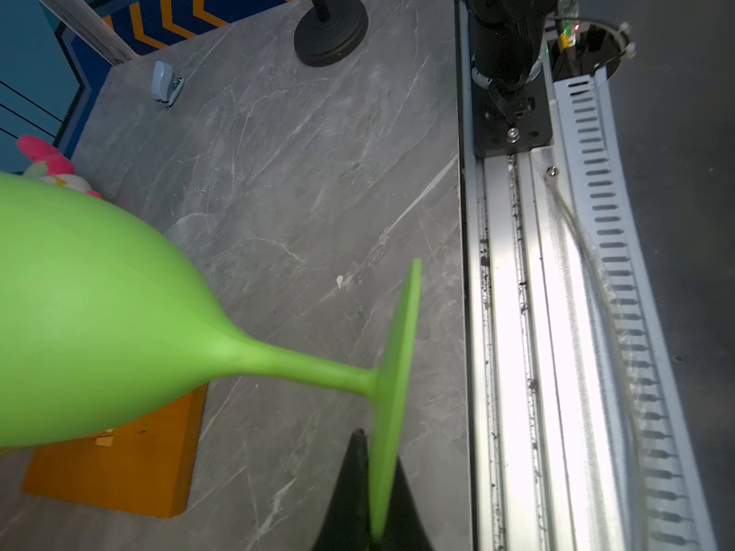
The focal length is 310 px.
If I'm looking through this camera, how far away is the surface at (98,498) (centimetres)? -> 30.7 centimetres.
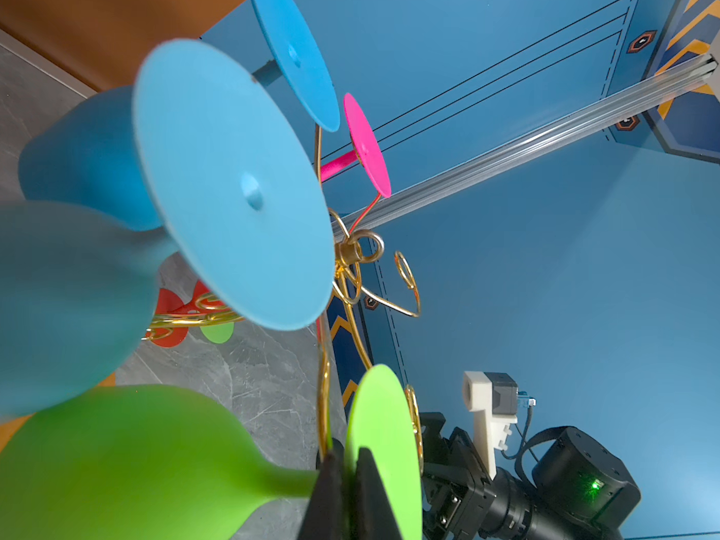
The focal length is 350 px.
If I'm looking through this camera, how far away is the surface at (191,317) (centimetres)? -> 25.3 centimetres.
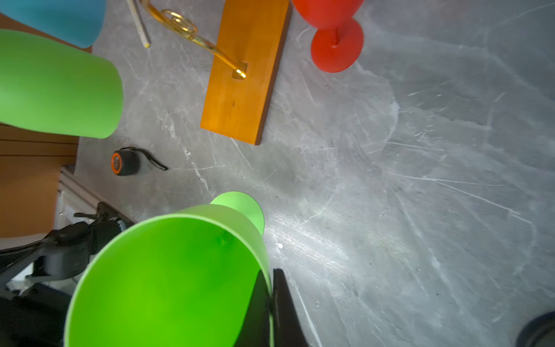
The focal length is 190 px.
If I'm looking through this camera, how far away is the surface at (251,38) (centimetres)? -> 31.9 centimetres.
